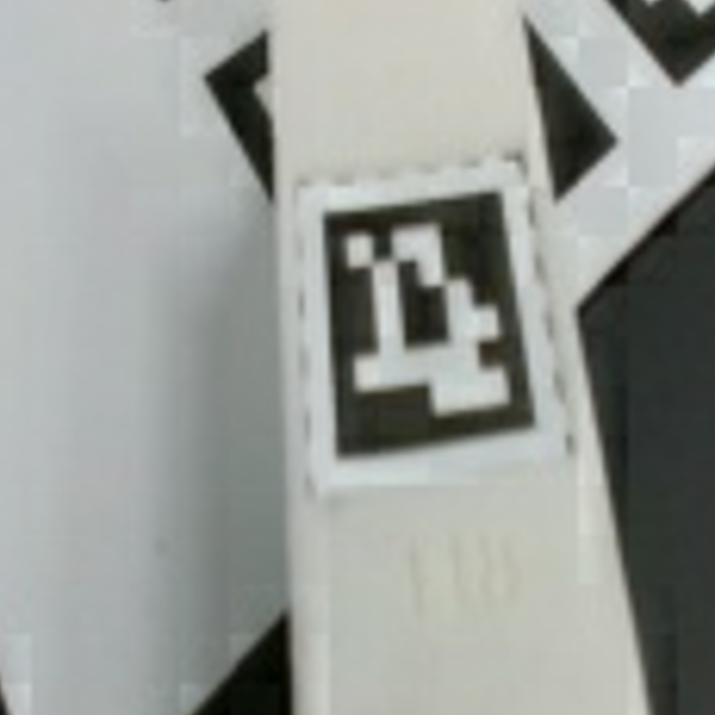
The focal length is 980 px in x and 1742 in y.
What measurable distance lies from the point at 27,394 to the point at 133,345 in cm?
1.4

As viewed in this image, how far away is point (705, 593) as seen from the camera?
0.120 meters

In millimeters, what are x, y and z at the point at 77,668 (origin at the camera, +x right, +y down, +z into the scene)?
(-33, 21, 120)

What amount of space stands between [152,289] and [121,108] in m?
0.025

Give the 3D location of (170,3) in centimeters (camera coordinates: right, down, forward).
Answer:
(-3.1, -3.4, 17.3)

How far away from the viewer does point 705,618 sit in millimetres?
119

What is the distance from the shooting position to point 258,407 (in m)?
0.136

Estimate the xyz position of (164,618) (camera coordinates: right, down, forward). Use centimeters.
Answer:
(-2.4, 1.8, 12.2)

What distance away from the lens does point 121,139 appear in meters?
0.159

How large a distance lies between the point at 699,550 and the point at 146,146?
90mm

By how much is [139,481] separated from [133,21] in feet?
0.189

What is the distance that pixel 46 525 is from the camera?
129mm

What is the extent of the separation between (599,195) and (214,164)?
0.060 m

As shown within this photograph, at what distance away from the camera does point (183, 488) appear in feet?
0.428

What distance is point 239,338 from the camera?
14.1 centimetres

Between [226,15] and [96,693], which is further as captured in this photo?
[226,15]

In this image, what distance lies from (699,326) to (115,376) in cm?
8.3

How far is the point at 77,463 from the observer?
13.3 cm

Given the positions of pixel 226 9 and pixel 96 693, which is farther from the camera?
pixel 226 9

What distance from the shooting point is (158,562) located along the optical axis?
12.6 cm

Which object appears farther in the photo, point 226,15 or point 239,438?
point 226,15
